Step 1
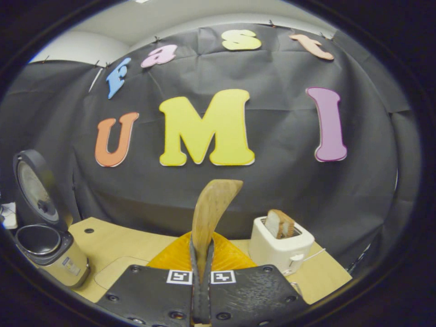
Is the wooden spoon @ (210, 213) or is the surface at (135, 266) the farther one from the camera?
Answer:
Between the wooden spoon @ (210, 213) and the surface at (135, 266), the more distant from the lens is the wooden spoon @ (210, 213).
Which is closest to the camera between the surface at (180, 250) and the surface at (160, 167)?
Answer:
Between the surface at (180, 250) and the surface at (160, 167), the one closer to the camera is the surface at (180, 250).
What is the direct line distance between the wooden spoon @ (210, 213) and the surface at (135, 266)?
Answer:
The surface at (135, 266) lies at a distance from the wooden spoon @ (210, 213) of about 6.9 centimetres.
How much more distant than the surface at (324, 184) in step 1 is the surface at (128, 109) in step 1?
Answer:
With the surface at (324, 184) in step 1 set to zero depth, the surface at (128, 109) in step 1 sits at 18.8 centimetres.
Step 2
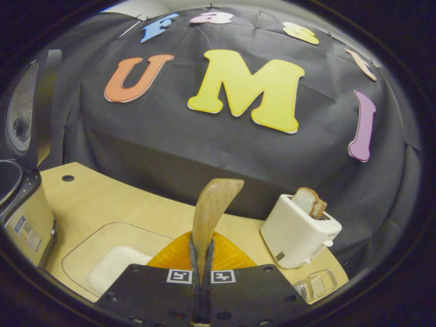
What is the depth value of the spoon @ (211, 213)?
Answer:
From the viewpoint of this photo, the spoon @ (211, 213) is 10.4 centimetres away.
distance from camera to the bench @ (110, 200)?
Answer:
The bench @ (110, 200) lies at roughly 35.8 centimetres from the camera.
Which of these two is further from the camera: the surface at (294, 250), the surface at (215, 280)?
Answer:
For the surface at (294, 250) versus the surface at (215, 280), the deeper object is the surface at (294, 250).
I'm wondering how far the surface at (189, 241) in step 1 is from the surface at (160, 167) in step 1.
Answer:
The surface at (160, 167) in step 1 and the surface at (189, 241) in step 1 sit about 49.8 centimetres from each other.
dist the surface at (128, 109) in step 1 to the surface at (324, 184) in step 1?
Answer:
The straight-line distance between the surface at (128, 109) in step 1 and the surface at (324, 184) in step 1 is 93.4 centimetres.
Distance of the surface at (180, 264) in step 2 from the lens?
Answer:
The depth of the surface at (180, 264) in step 2 is 7.2 centimetres.
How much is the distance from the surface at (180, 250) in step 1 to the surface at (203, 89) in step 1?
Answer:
The direct distance between the surface at (180, 250) in step 1 and the surface at (203, 89) in step 1 works out to 60.0 centimetres.
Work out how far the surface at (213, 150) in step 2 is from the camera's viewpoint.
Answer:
From the lens, the surface at (213, 150) in step 2 is about 46.3 centimetres away.
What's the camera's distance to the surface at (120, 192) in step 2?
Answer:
The surface at (120, 192) in step 2 has a depth from the camera of 41.9 centimetres.
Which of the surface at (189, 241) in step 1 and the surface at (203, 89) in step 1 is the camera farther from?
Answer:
Of the surface at (189, 241) in step 1 and the surface at (203, 89) in step 1, the one farther from the camera is the surface at (203, 89) in step 1.
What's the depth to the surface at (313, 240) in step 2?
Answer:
Looking through the camera, the surface at (313, 240) in step 2 is about 21.4 centimetres away.
